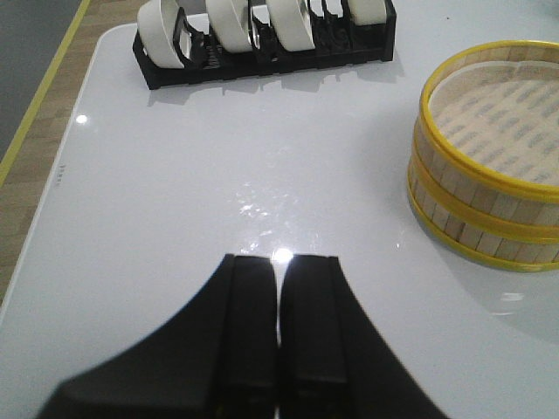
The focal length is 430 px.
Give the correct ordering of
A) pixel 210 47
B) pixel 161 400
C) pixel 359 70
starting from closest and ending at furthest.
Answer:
pixel 161 400 → pixel 359 70 → pixel 210 47

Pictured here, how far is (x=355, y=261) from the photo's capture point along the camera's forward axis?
472mm

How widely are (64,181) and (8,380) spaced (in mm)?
265

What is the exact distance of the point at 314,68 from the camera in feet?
2.28

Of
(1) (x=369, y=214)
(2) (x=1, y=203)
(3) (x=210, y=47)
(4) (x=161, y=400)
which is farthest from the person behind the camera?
(2) (x=1, y=203)

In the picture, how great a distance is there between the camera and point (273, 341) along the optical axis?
8.1cm

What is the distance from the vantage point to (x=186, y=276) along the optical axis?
48.6cm

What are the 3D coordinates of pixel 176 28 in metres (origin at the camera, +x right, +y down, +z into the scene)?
(-0.166, -0.259, 0.691)

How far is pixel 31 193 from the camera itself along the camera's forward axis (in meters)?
1.67

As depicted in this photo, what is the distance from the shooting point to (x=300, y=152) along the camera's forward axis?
586mm

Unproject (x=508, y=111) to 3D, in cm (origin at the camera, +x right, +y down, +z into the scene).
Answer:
(24.3, -8.4, 46.0)

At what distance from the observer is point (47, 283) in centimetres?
50.2

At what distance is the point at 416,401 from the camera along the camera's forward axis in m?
0.07

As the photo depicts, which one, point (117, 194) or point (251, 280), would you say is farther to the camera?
point (117, 194)

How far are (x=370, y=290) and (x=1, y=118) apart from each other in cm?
194.0

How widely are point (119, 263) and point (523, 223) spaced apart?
1.406ft

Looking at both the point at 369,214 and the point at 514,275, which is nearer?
the point at 514,275

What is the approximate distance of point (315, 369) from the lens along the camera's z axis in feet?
0.24

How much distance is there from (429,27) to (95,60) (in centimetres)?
58.9

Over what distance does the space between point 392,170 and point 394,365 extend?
490 mm

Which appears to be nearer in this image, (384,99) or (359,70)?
(384,99)

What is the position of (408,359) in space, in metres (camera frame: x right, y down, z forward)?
(0.120, 0.158, 0.403)

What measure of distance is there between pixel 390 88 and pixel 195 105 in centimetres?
30.1
